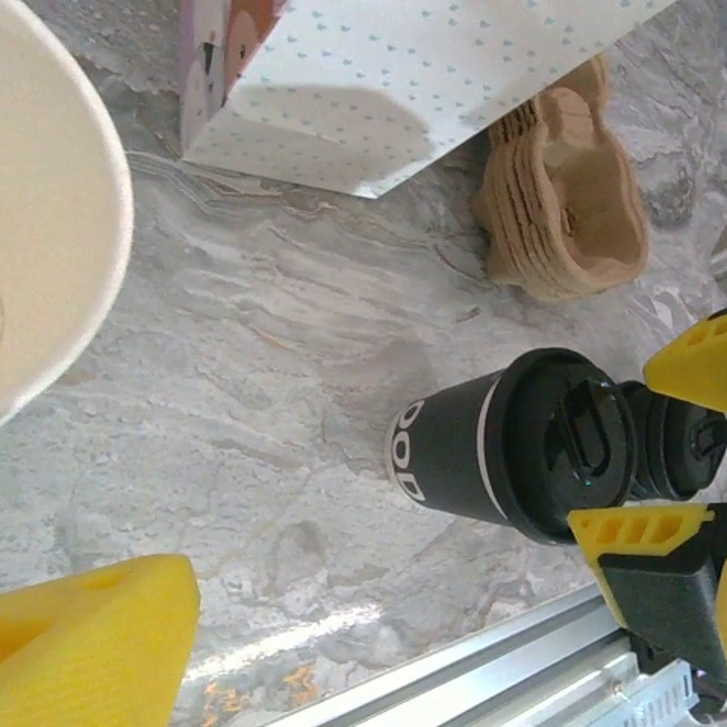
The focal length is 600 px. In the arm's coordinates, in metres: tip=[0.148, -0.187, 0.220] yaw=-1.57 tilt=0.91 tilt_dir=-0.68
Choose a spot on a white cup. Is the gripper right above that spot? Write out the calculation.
White cup: at (44, 215)
Spot straight below the gripper: (146, 527)
Offset right in the picture ≈ -0.057 m
Offset up in the picture ≈ 0.075 m
Picture right, in the arm's axes = (cos(yaw), sin(yaw)) = (cos(-1.57), sin(-1.57)) = (0.001, -1.000)
Picture up, in the arm's axes = (-sin(yaw), cos(yaw)) = (1.000, 0.001)
Move = offset right · picture right + offset up · picture up = -0.057 · (0.001, -1.000) + 0.075 · (1.000, 0.001) = (0.075, 0.057) m
Target = tip + move = (0.148, -0.187) + (0.075, 0.057) = (0.223, -0.130) m
Length of the move = √(0.075² + 0.057²) = 0.094 m
Lined up (within 0.02 m)? 0.094 ≥ 0.02, so no
